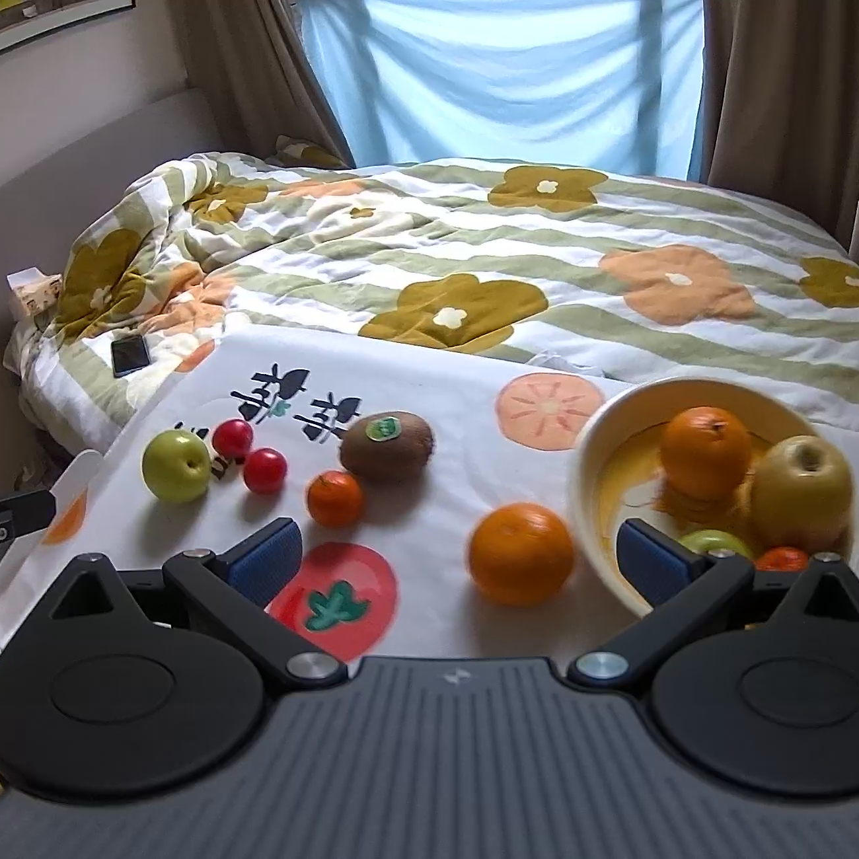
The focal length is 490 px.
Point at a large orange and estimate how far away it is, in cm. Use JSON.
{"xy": [521, 554], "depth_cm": 23.7}
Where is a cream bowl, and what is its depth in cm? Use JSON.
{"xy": [588, 482], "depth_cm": 28.6}
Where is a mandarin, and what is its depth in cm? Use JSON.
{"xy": [783, 559], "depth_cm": 21.5}
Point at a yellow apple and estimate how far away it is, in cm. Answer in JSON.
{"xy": [803, 493], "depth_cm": 22.1}
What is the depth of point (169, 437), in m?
0.31
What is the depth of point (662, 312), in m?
0.73
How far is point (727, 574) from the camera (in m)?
0.08
